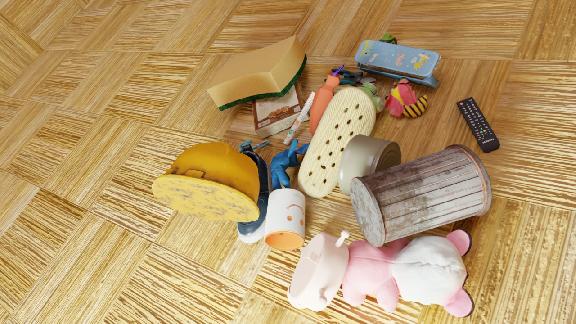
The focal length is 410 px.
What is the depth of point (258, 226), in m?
0.901
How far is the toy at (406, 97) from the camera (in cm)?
93.1
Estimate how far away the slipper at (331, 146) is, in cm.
92.4
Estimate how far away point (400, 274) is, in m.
0.651
